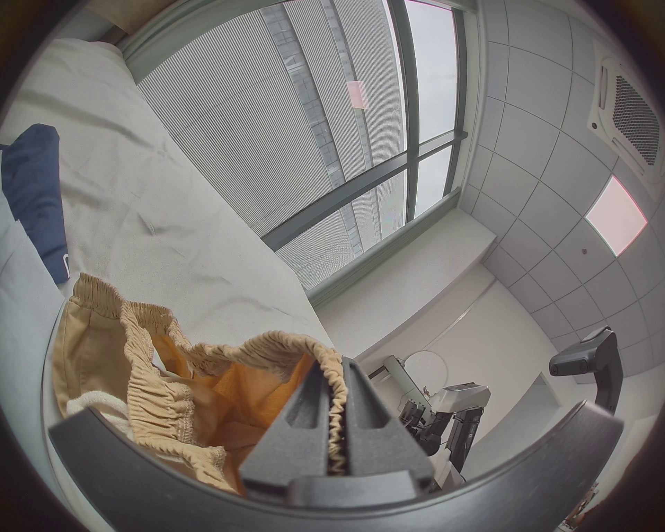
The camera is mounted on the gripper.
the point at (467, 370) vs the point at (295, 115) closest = The point at (295, 115)
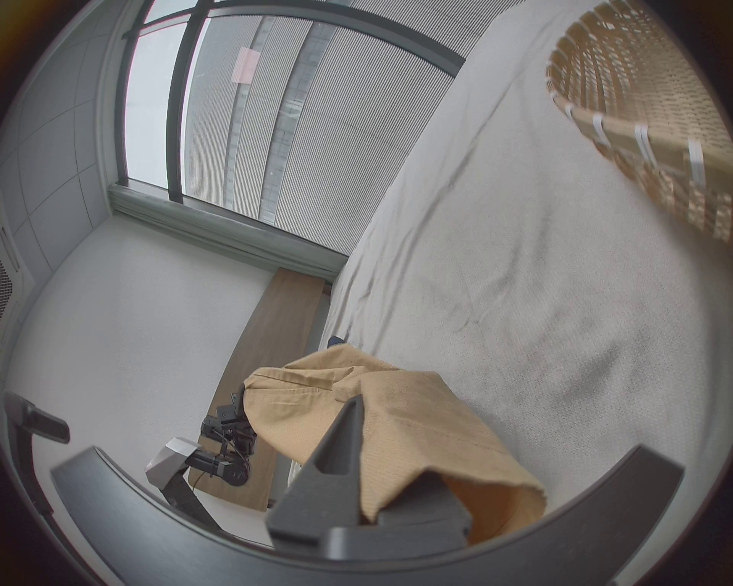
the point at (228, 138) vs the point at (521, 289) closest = The point at (521, 289)
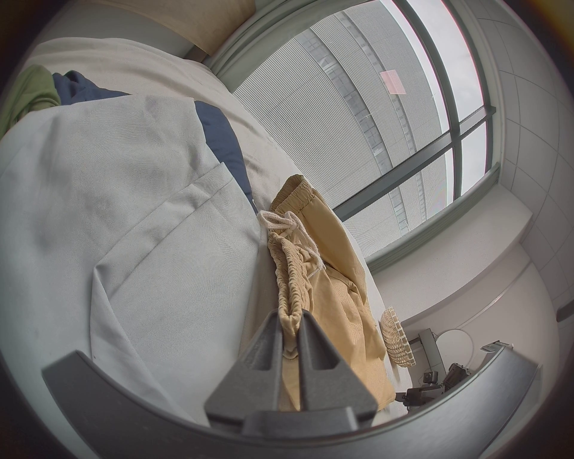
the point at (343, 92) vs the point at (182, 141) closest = The point at (182, 141)
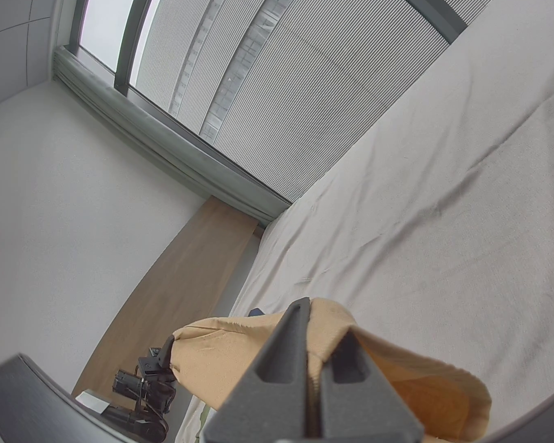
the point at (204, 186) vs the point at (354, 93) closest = The point at (354, 93)
